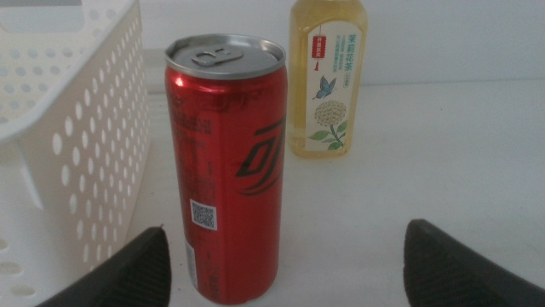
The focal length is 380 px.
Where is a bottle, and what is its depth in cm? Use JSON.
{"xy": [328, 21], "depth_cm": 28.6}
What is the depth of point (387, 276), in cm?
26.0
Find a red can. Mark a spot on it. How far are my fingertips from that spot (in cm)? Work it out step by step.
Where the fingertips would meet: pixel (288, 248), depth ~ 11.9 cm
Red can: pixel (226, 80), depth ~ 15.3 cm
Forward = object depth - fingertip depth = 15.3 - 11.9 = 3.4 cm
Right of the fingertips ~ -2.4 cm
Down from the fingertips ~ -5.8 cm
Total distance = sqrt(forward**2 + right**2 + down**2) = sqrt(3.4**2 + (-2.4)**2 + (-5.8)**2) = 7.1 cm
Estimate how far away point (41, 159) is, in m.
0.142
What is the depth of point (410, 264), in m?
0.112
